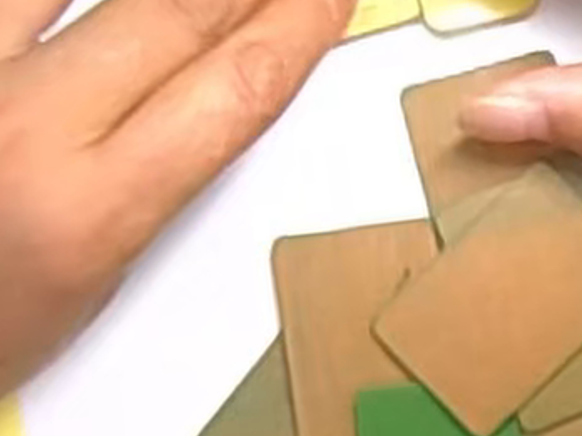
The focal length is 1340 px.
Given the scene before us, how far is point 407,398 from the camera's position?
28.3 centimetres

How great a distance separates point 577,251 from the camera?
0.914ft

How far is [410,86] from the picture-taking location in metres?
0.290

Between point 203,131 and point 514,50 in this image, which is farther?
point 514,50

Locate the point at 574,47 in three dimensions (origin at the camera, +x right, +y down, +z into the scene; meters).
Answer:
(0.061, -0.037, 0.286)

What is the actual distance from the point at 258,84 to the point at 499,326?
0.251ft

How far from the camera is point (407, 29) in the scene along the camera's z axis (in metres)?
0.288

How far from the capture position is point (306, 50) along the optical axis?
25.5cm

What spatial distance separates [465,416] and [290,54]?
0.087 metres

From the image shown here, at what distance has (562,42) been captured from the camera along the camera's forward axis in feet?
0.940

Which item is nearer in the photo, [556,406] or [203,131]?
[203,131]

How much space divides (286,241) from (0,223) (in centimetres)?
7.7

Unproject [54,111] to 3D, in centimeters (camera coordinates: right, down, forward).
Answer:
(-4.0, -1.8, 23.3)

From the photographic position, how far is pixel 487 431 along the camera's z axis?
0.923ft

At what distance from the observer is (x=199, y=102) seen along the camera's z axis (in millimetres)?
242

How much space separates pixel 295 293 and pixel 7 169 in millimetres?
80

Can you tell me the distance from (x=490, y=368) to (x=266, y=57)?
8.3 cm

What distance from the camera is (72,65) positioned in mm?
237

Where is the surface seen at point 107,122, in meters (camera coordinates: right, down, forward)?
(-0.032, -0.017, 0.239)

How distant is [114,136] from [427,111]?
78 millimetres
